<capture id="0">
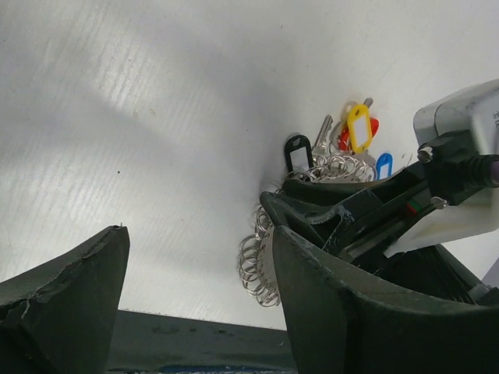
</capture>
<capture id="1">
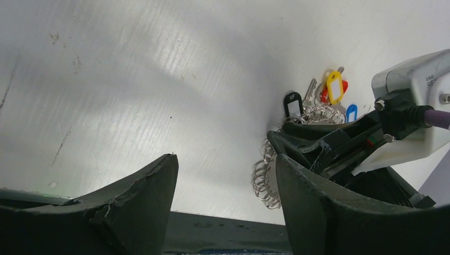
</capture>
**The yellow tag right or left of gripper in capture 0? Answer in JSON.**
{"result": "right"}

